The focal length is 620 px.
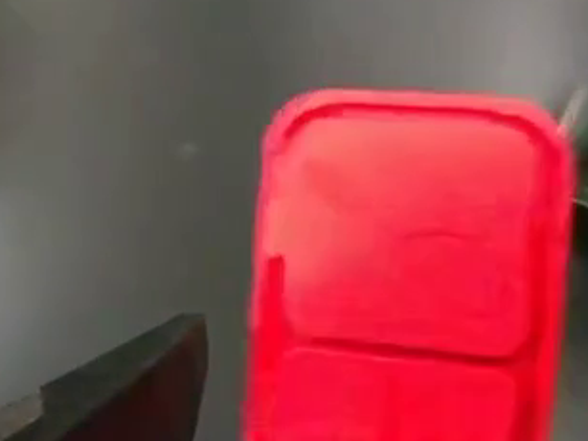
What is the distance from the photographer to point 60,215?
200mm

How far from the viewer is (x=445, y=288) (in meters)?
0.093

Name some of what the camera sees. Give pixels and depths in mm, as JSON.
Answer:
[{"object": "red square lid", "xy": [412, 301], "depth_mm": 94}]

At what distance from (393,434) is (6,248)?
15.5cm

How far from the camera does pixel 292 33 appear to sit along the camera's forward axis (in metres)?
0.182

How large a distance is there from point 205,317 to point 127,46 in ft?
0.281

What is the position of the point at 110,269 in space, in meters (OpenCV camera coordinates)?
(-0.056, 0.015, 0.196)

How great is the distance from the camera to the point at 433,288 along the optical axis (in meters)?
0.093

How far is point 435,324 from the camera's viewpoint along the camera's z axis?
3.68 inches

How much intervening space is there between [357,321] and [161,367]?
0.030 metres

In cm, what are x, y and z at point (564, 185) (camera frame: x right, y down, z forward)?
(4.0, -0.5, 9.0)

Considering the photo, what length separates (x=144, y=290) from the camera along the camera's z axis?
193 millimetres

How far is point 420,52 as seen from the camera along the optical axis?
173 millimetres

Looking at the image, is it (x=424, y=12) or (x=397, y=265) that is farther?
(x=424, y=12)

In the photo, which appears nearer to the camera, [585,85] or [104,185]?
[585,85]

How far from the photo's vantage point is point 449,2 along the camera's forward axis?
0.171 meters

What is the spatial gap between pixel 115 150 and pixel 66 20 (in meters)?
0.044

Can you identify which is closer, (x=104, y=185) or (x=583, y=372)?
(x=583, y=372)
